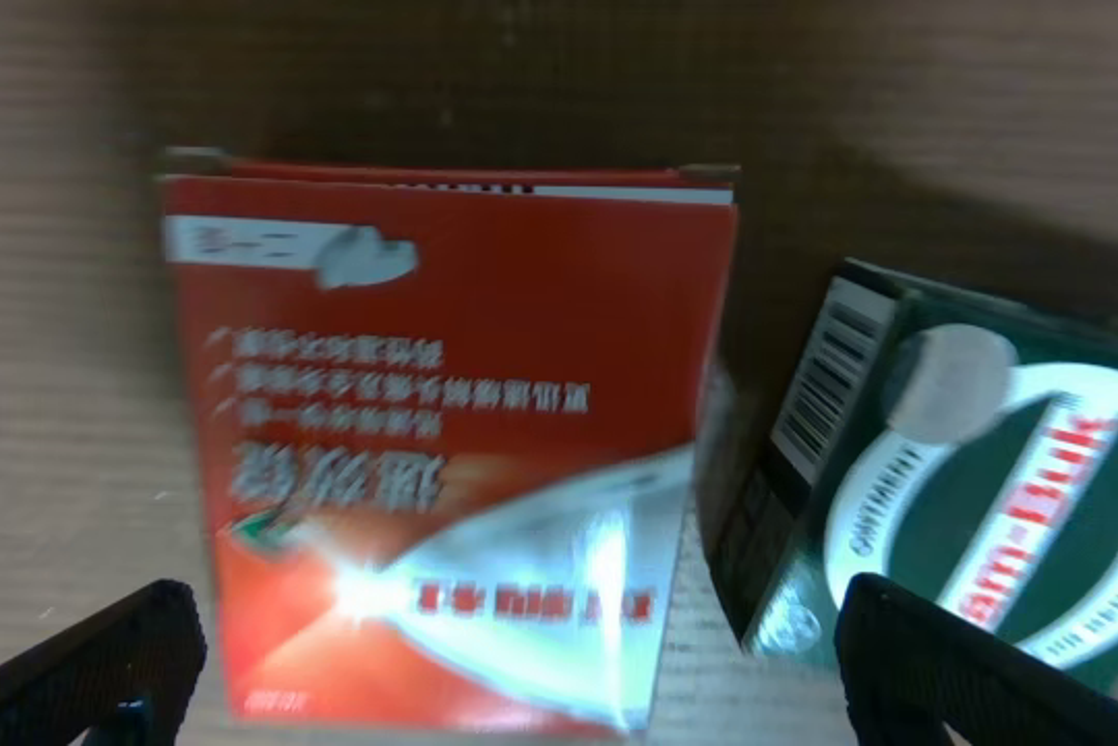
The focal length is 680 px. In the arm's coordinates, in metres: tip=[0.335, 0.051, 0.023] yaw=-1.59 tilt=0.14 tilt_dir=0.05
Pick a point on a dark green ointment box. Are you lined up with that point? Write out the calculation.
Dark green ointment box: at (955, 473)
Going straight down, the gripper lands at: (496, 594)
Offset right in the picture ≈ 0.066 m
Offset up in the picture ≈ 0.019 m
Picture right, in the arm's axes = (cos(yaw), sin(yaw)) = (cos(-1.59), sin(-1.59)) = (-0.019, -1.000)
Picture up, in the arm's axes = (-sin(yaw), cos(yaw)) = (1.000, -0.019)
Move = offset right × picture right + offset up × picture up = 0.066 × (-0.019, -1.000) + 0.019 × (1.000, -0.019) = (0.018, -0.066) m
New position = tip + move = (0.335, 0.051) + (0.018, -0.066) = (0.353, -0.015) m
Distance to move = √(0.018² + (-0.066)²) = 0.068 m
Lined up (within 0.02 m)? 0.068 ≥ 0.02, so no
